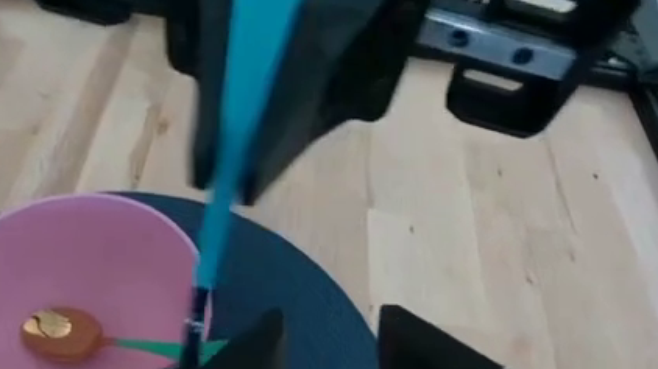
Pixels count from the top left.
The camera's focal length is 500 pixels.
Measured at the fingertips, my distance to the spatula handle at (233, 128) is 47 millimetres.
In the plane at right angles to the fingers, the tool must move to align with the amber bowl-end at (61, 332) by 148 millimetres to the left and 109 millimetres down.
Along the tool axis, the amber bowl-end at (61, 332) sits beyond the tool tip by 177 millimetres.
